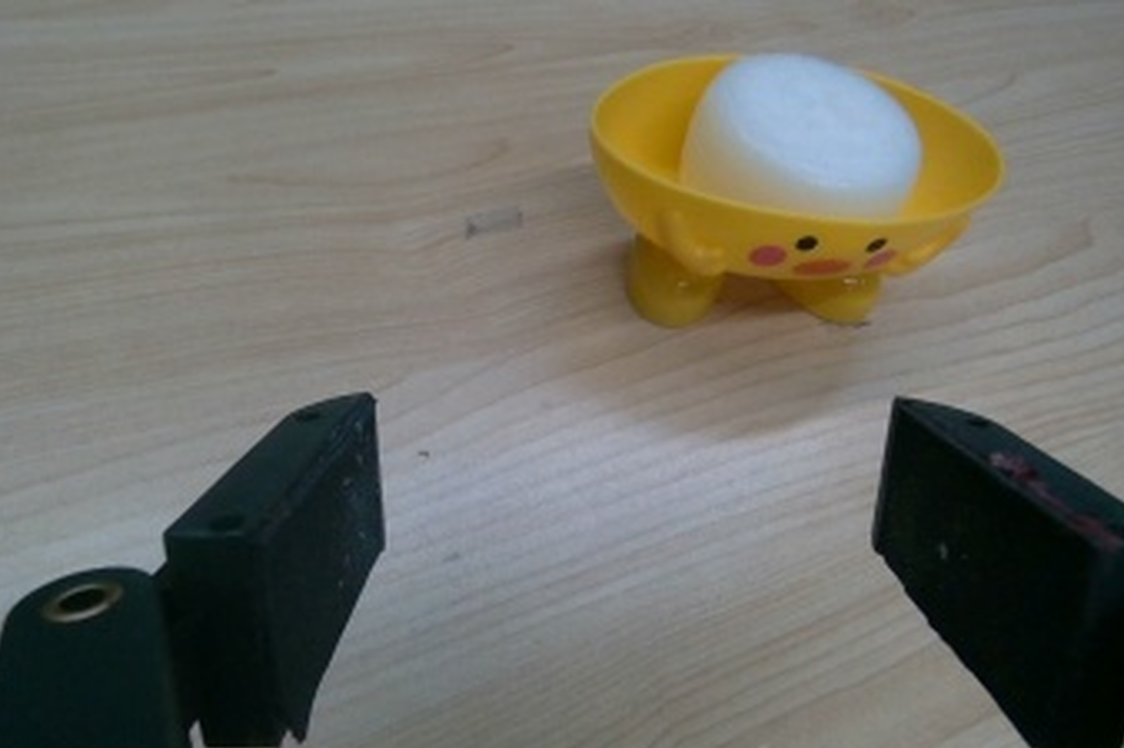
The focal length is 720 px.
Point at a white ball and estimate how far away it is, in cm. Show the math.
Location: (799, 137)
Endpoints: (695, 112), (920, 157)
Apparent size = sqrt((920 - 695)^2 + (157 - 112)^2) = 229 px
Physical size ≈ 6.3 cm
Depth = focal length * physical size / apparent size = 720 * 6.3 / 229 = 19.8 cm
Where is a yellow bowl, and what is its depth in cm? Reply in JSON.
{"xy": [713, 227], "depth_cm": 19.1}
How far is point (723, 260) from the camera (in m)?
0.202
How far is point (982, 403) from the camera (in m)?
0.236
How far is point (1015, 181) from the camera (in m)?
0.311
